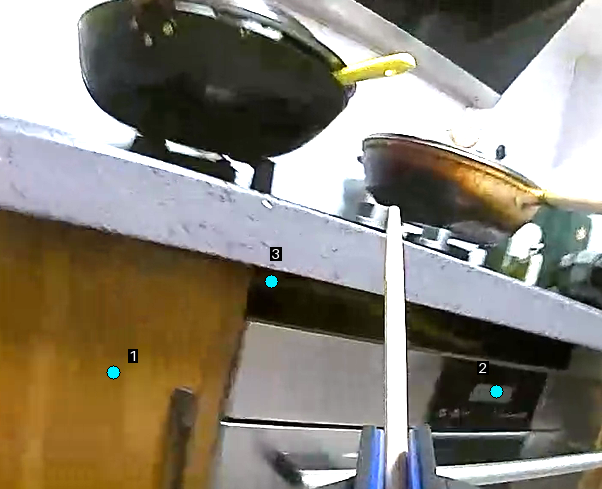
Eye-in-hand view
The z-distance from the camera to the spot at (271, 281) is 40.4 centimetres.
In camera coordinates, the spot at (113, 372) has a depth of 32.0 centimetres.
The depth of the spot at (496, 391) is 51.2 centimetres.
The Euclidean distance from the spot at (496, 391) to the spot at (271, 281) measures 28.2 centimetres.
